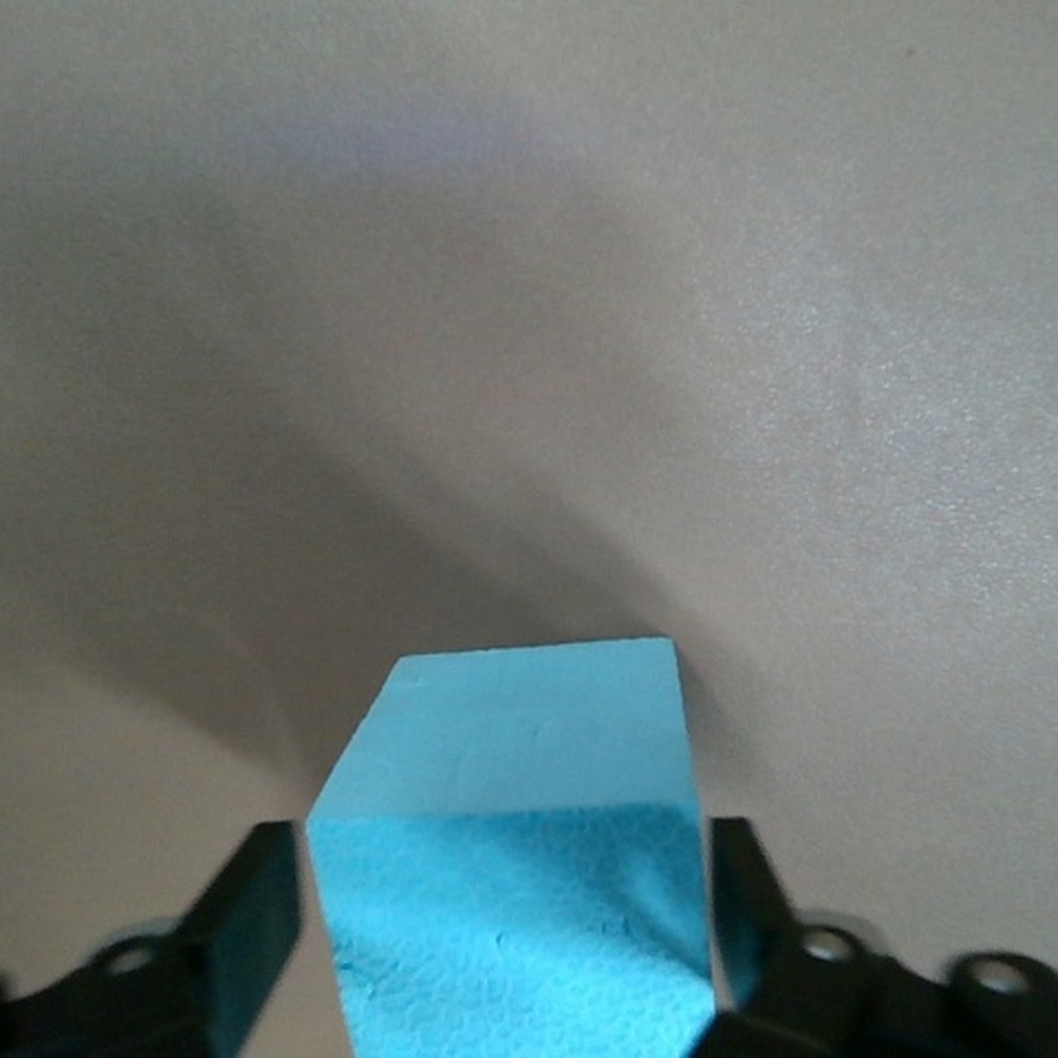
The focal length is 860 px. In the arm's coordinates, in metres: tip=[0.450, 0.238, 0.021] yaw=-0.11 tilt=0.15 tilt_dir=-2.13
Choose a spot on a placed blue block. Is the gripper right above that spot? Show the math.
Placed blue block: pixel (503, 825)
Spot straight below the gripper: (504, 843)
Error right in the picture: about 0.006 m
Error up in the picture: about 0.028 m
Picture right, in the arm's axes = (cos(yaw), sin(yaw)) = (cos(-0.11), sin(-0.11)) = (0.994, -0.110)
Picture up, in the arm's axes = (-sin(yaw), cos(yaw)) = (0.110, 0.994)
Move = error right * picture right + error up * picture up = 0.006 * (0.994, -0.110) + 0.028 * (0.110, 0.994) = (0.009, 0.027) m
Goal = tip + move = (0.450, 0.238) + (0.009, 0.027) = (0.459, 0.265) m
Length of the move = sqrt(0.009^2 + 0.027^2) = 0.028 m
Lined up (within 0.02 m)? 0.028 >= 0.02, so no
